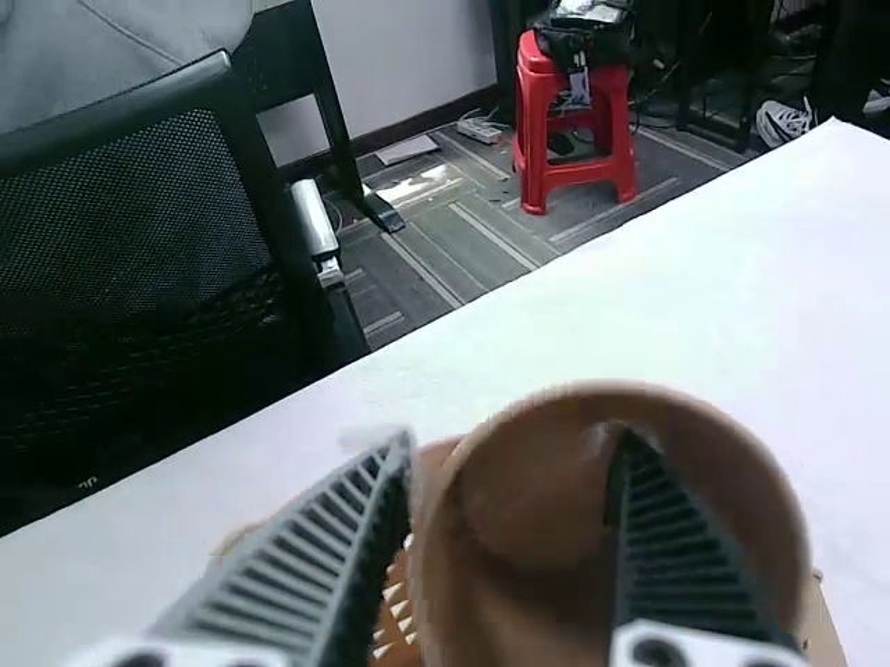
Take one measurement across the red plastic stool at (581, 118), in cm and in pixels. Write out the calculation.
True size: about 27.3 cm
Opposite edges: (517, 124), (627, 115)
Apparent size = sqrt((627 - 517)^2 + (124 - 115)^2) = 110 px
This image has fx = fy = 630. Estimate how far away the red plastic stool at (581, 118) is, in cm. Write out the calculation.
Depth = focal length * true size / apparent size = 630 * 27.3 / 110 = 156.4 cm
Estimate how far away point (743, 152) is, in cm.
169.8
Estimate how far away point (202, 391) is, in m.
0.707
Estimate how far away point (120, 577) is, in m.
0.344
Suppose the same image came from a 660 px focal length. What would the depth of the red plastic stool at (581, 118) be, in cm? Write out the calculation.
Depth = focal length * true size / apparent size = 660 * 27.3 / 110 = 163.8 cm
